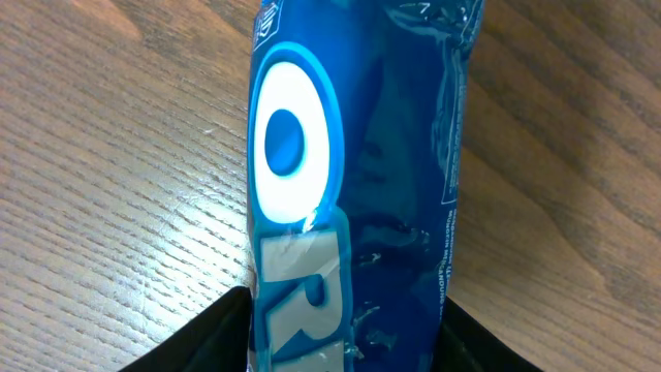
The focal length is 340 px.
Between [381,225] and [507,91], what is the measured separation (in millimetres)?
67

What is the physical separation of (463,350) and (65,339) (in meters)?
0.118

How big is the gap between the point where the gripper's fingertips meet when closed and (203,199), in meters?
0.048

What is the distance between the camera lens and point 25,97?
0.093m

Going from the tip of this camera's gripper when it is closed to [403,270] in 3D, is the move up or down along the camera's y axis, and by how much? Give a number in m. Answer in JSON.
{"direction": "up", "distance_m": 0.018}

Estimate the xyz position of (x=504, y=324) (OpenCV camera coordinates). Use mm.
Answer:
(57, 46, 110)

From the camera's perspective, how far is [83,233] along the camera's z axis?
10.0cm

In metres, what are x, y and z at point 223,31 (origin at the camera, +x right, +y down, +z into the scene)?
(-0.030, -0.043, 0.092)

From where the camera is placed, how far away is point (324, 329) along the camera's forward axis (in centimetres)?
6.2

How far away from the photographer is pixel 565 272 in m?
0.108

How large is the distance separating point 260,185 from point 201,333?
0.032 m

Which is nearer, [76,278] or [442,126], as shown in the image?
[442,126]

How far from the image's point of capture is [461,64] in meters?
0.065

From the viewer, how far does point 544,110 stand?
0.100m

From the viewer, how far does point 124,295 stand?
10.3cm

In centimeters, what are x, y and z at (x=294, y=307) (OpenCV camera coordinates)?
(-0.7, 2.3, 6.3)

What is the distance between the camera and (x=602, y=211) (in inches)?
4.15

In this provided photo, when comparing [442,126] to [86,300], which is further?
[86,300]

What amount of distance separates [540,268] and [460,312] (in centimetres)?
5.0

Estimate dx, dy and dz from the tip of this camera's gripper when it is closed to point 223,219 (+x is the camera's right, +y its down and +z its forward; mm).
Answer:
(-32, -24, 5)

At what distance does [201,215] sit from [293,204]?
0.168ft

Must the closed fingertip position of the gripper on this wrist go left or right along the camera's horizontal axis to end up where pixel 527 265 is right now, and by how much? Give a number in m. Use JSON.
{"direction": "right", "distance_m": 0.064}

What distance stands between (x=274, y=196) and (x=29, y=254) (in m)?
0.091

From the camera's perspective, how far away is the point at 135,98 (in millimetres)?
94
